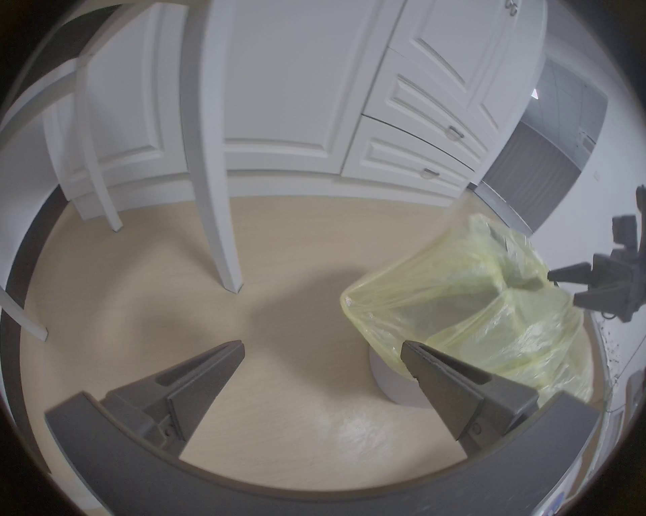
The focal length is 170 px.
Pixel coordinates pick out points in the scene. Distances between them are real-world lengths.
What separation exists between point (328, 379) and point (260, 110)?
0.51 meters

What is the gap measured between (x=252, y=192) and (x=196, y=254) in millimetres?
236

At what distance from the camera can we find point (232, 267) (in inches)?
9.35

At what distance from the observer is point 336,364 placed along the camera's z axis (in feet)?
0.82

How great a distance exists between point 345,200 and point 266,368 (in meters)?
0.52

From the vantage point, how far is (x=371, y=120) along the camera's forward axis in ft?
1.22

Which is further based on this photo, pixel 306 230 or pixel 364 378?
pixel 306 230

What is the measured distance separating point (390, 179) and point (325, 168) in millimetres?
259

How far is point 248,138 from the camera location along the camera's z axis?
323 mm

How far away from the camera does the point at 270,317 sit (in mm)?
269

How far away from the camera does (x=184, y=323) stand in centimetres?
21.9

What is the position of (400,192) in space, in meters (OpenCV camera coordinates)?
(0.315, -0.268, 0.649)

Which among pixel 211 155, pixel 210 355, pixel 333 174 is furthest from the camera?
pixel 333 174

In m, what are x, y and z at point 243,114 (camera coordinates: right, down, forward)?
(-0.163, -0.299, 0.276)

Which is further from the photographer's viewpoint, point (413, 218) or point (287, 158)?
point (413, 218)

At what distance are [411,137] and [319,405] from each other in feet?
2.29

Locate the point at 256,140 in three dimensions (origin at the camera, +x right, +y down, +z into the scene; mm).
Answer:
(-150, -268, 336)

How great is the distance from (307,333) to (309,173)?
0.41m

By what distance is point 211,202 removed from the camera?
147 mm

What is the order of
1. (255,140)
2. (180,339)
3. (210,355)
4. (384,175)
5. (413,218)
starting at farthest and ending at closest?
1. (413,218)
2. (384,175)
3. (255,140)
4. (180,339)
5. (210,355)

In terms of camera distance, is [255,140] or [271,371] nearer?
[271,371]

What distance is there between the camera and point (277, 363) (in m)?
0.23

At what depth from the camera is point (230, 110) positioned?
259 millimetres
